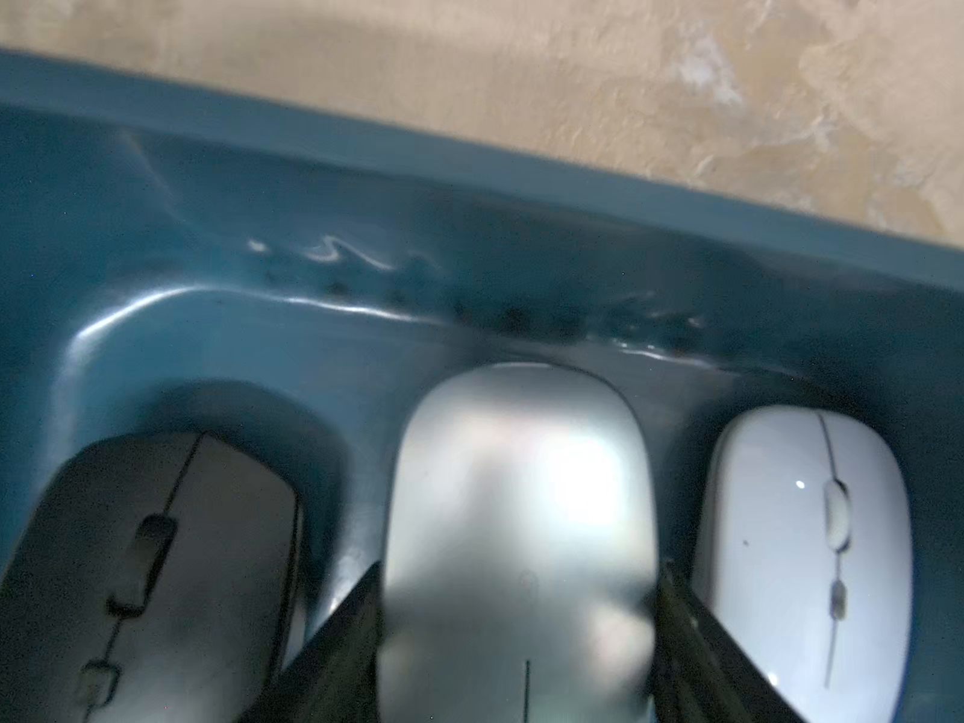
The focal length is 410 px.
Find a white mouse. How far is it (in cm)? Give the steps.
Position in the image: (809, 532)
Opposite edges: (695, 557), (912, 572)
Size in pixels = sqrt((912 - 695)**2 + (572 - 557)**2) = 218 px
Physical size ~ 5.6 cm
Depth = focal length * physical size / size in pixels = 410 * 5.6 / 218 = 10.5 cm
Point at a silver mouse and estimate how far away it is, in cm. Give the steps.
Position in the image: (516, 488)
Opposite edges: (386, 543), (657, 543)
Size in pixels = 657 - 386 = 271 px
Physical size ~ 5.6 cm
Depth = focal length * physical size / size in pixels = 410 * 5.6 / 271 = 8.5 cm
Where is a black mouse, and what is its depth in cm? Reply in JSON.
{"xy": [140, 564], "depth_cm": 8.2}
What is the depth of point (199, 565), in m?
0.084
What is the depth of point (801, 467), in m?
0.102
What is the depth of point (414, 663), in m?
0.079
